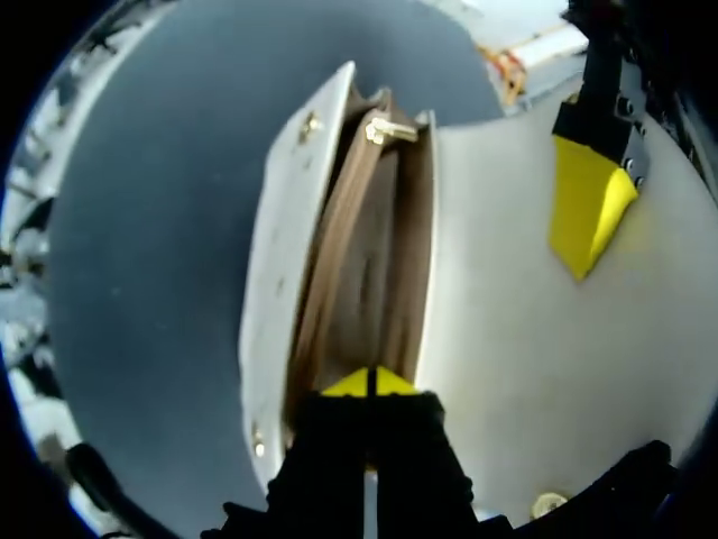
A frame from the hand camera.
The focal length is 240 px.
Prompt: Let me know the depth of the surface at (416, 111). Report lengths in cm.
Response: Roughly 24.4 centimeters.

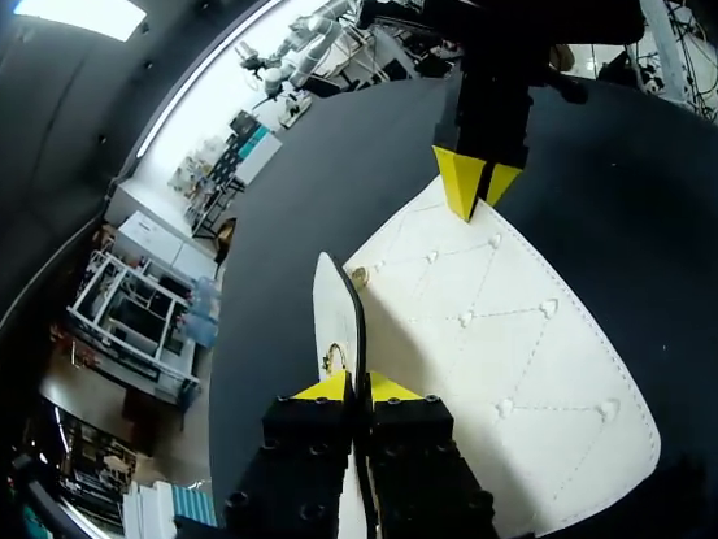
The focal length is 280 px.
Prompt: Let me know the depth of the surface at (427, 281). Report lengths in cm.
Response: Roughly 14.8 centimeters.

